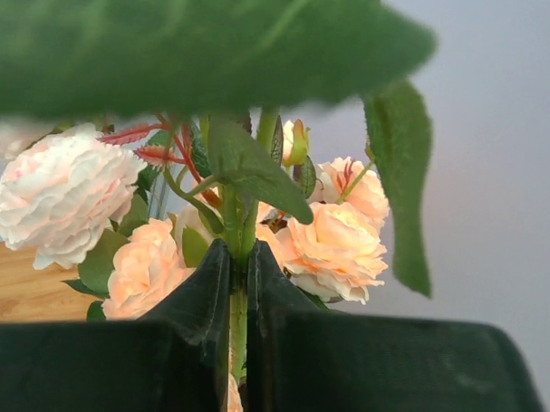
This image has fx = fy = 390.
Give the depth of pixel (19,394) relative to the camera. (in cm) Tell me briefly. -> Close to 2.9 centimetres.
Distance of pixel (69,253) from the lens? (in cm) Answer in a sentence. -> It's roughly 18.2 centimetres from the lens.
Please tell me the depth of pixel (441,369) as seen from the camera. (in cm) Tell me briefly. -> About 3.3 centimetres.
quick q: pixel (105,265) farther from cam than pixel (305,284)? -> no
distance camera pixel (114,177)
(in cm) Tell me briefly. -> Maybe 18.9 centimetres.
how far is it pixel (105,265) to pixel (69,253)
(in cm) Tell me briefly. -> About 1.8 centimetres.
